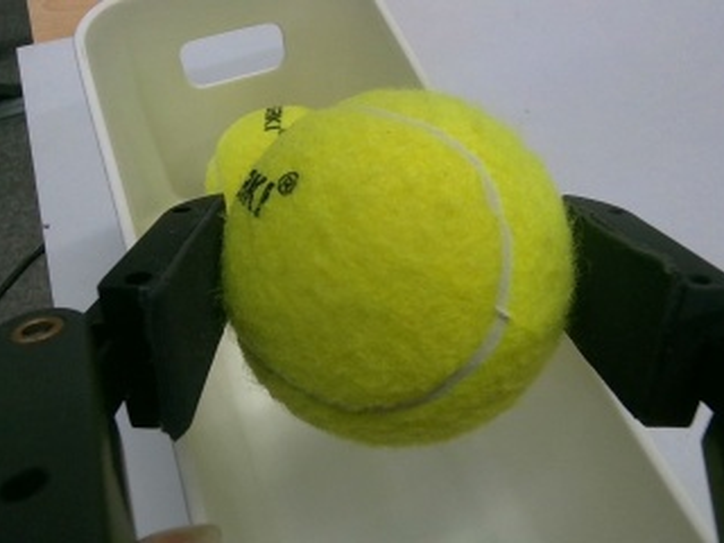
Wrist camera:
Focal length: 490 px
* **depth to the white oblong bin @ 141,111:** 19.0cm
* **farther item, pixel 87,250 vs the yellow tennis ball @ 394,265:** Pixel 87,250
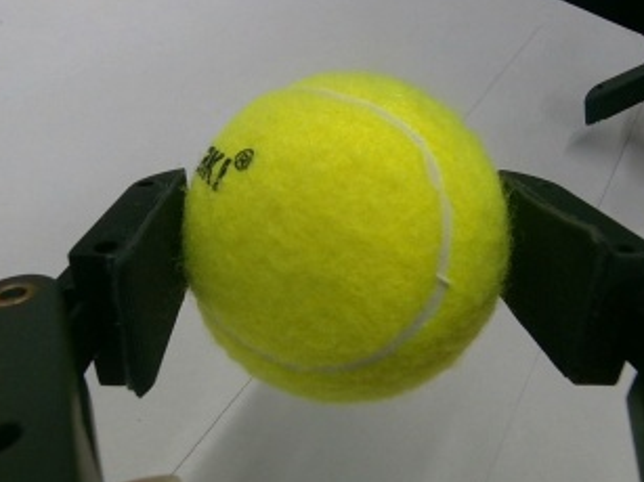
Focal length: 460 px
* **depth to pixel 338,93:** 7.0cm
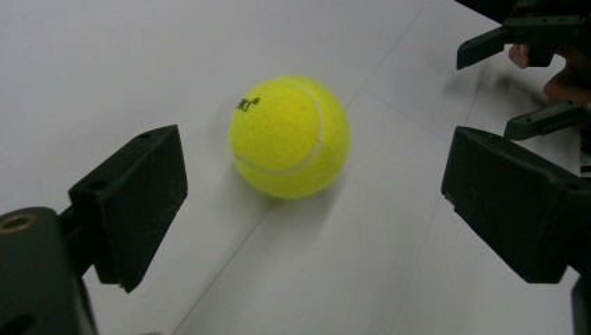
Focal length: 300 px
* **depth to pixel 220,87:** 22.3cm
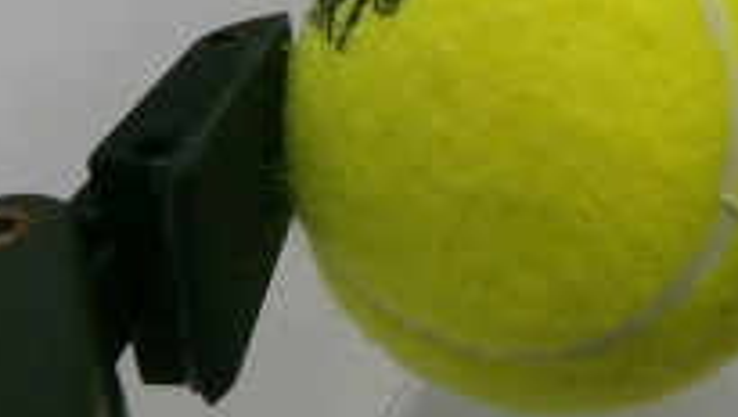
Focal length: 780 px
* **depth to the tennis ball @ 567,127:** 6.0cm
